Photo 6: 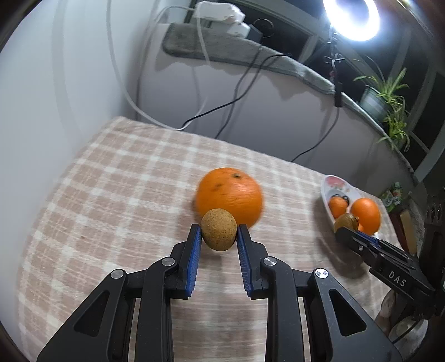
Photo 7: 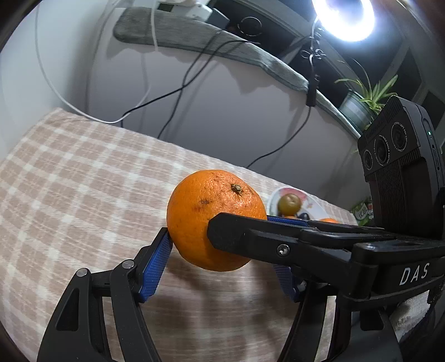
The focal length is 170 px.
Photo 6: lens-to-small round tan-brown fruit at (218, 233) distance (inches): 4.3
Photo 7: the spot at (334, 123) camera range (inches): 14.8
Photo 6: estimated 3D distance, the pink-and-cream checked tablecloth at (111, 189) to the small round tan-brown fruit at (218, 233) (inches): 5.6
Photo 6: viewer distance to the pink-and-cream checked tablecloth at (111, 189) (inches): 6.7
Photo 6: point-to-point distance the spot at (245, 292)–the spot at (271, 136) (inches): 16.3
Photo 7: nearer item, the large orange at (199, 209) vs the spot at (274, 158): large orange at (199, 209)
